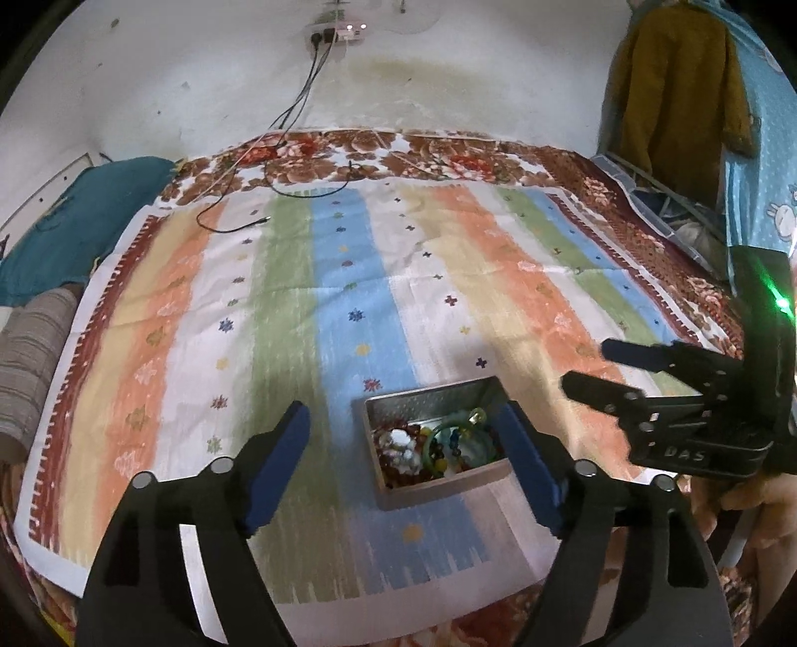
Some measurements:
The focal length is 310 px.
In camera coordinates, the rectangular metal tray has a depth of 0.31 meters.
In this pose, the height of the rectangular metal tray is 0.06 meters.
